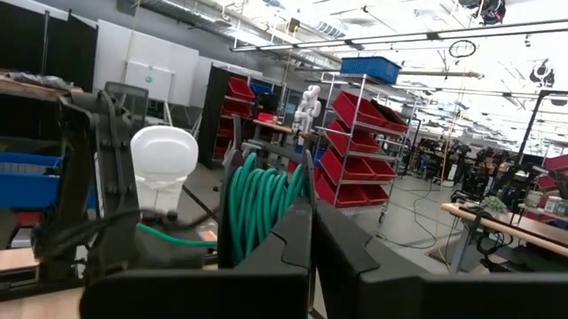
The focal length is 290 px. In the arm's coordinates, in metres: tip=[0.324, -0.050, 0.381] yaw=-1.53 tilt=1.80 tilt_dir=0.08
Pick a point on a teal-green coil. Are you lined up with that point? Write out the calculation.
Teal-green coil: at (257, 203)
Where the gripper would land if lowered vertically: (313, 209)
Error right in the picture ≈ -0.021 m
Error up in the picture ≈ -0.002 m
Picture right, in the arm's axes = (cos(yaw), sin(yaw)) = (cos(-1.53), sin(-1.53)) = (0.041, -0.999)
Picture up, in the arm's axes = (-sin(yaw), cos(yaw)) = (0.999, 0.041)
Move = error right × picture right + error up × picture up = -0.021 × (0.041, -0.999) + (-0.002) × (0.999, 0.041) = (-0.003, 0.021) m
Target = tip + move = (0.324, -0.050) + (-0.003, 0.021) = (0.321, -0.029) m
Length of the move = √((-0.003)² + 0.021²) = 0.021 m
Lined up (within 0.02 m)? 0.021 ≥ 0.02, so no
